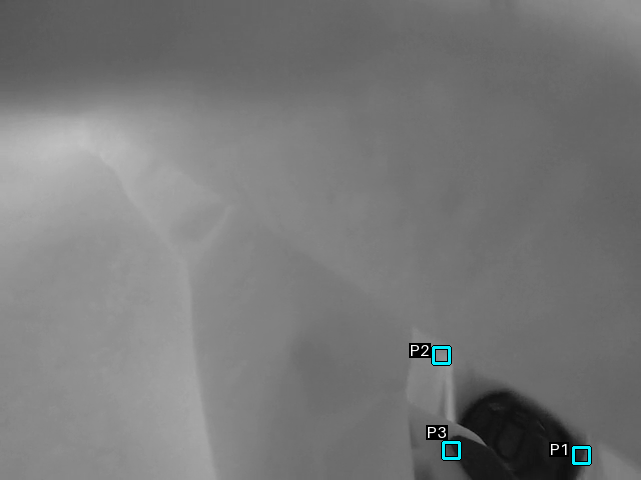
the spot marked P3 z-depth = 0.060 m.
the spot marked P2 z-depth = 0.329 m.
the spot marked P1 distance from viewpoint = 0.305 m.
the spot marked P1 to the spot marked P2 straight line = 0.127 m.
